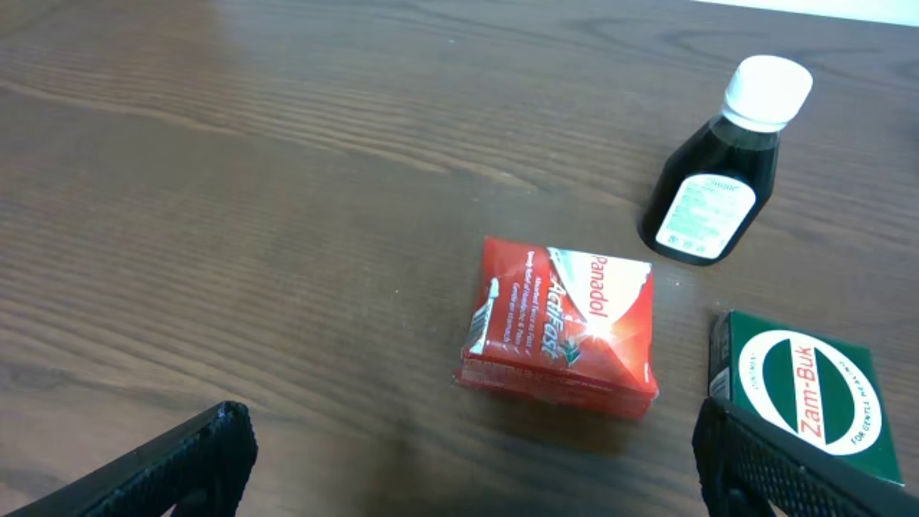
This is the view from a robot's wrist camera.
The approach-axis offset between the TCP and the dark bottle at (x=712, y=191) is 15.2 centimetres.
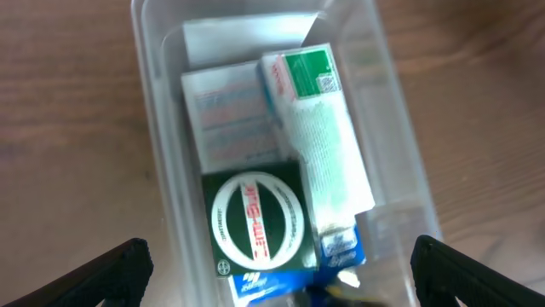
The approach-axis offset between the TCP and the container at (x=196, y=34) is 13.3 centimetres.
